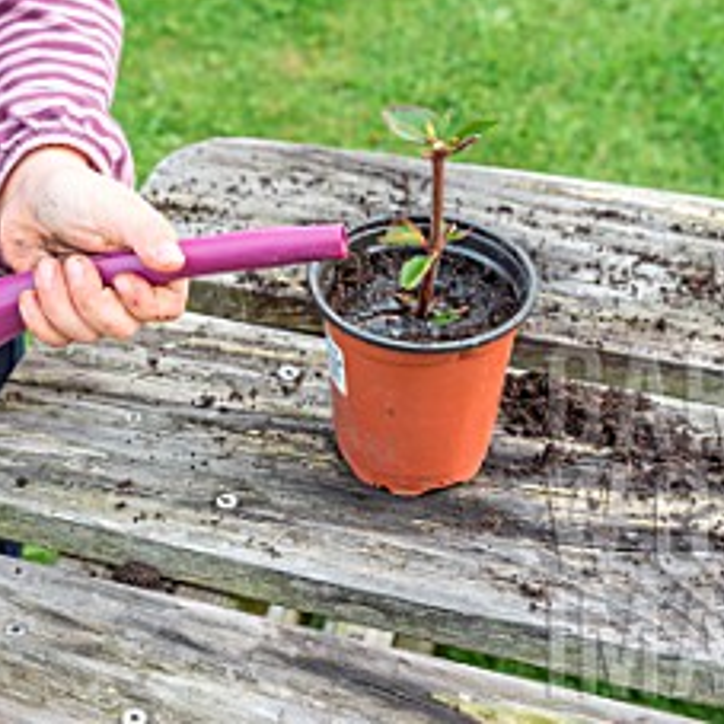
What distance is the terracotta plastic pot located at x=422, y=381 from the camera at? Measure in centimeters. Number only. 103.4
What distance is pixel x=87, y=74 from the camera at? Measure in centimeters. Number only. 118.5
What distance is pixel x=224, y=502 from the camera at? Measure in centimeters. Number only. 109.3
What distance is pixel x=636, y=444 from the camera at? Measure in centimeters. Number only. 111.8
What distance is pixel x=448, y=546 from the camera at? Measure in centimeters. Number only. 105.9
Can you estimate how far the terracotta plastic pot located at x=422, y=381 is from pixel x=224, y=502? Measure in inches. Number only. 4.7
